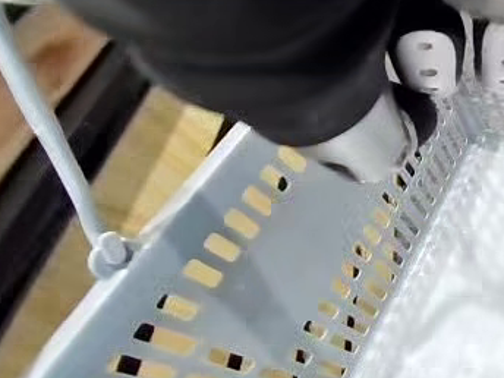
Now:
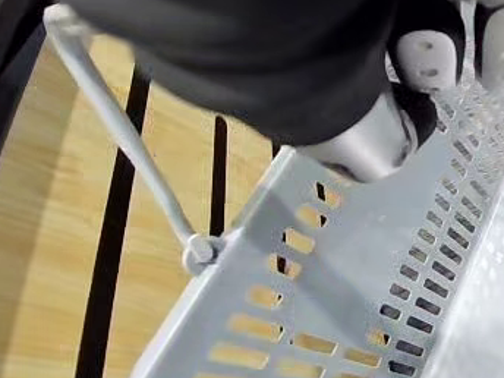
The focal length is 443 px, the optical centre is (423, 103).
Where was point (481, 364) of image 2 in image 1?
out of view
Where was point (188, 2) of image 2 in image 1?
on the gripper
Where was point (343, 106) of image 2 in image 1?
on the gripper
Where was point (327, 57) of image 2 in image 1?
on the gripper
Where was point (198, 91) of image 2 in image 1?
on the gripper
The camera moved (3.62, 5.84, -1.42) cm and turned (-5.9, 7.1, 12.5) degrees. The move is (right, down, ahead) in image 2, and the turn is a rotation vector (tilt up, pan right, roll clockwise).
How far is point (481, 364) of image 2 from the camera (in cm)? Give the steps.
In image 1: out of view, so can't triangulate
Depth ≈ 29.9 cm
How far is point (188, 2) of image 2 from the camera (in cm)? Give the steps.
In image 1: it moves with the camera, so can't triangulate
Depth ≈ 5.3 cm
